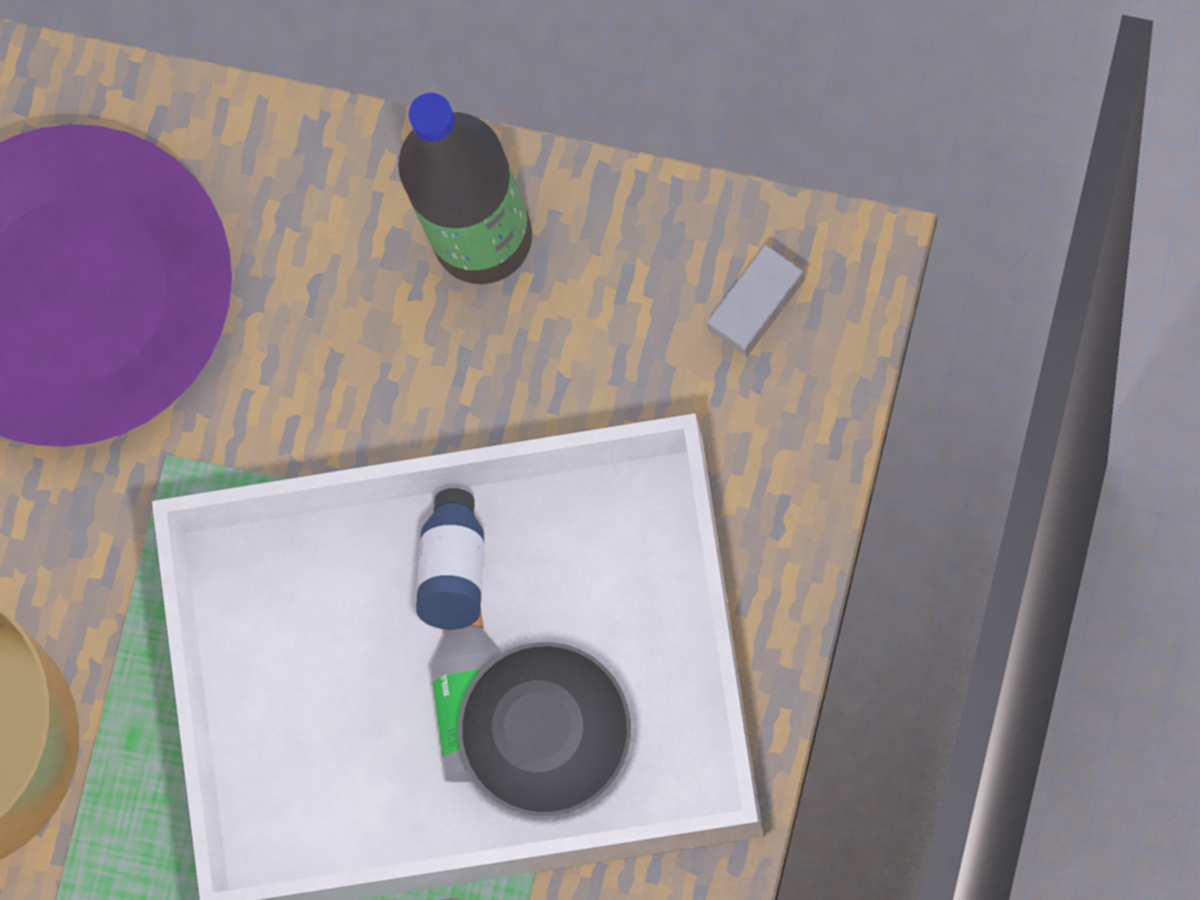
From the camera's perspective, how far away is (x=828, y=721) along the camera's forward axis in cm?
383.7

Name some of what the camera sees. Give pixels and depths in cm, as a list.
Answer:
- bowl (544, 729): 306.3 cm
- bottle (463, 192): 300.2 cm

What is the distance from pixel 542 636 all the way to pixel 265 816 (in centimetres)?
24.1

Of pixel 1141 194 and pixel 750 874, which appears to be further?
pixel 1141 194

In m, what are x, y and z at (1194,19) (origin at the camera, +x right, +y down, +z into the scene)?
(0.551, -0.399, 3.956)

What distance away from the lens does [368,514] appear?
316.0cm

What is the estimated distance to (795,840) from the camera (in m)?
3.815

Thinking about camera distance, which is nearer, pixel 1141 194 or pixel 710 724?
pixel 710 724

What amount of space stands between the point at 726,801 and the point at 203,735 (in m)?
0.383

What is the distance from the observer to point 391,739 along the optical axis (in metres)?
3.120

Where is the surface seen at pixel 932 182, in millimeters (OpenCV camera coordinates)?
(307, -247, 3943)

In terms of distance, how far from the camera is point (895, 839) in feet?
12.490

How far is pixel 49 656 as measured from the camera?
3.137m

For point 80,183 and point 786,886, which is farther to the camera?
point 786,886

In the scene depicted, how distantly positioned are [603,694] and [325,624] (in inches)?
9.09

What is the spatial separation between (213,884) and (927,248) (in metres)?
0.706

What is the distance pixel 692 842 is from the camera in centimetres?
306.1

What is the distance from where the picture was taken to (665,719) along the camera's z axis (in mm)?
3104
